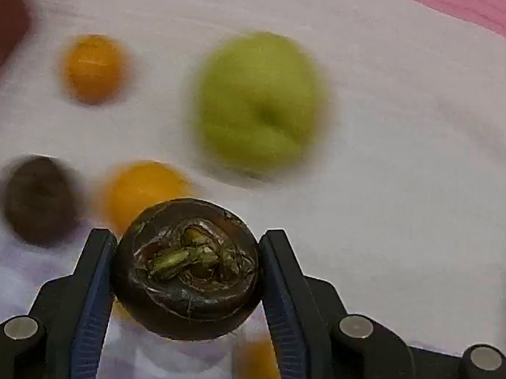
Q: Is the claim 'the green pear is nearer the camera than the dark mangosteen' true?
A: No.
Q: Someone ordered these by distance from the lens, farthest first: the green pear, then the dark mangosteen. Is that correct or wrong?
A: Correct.
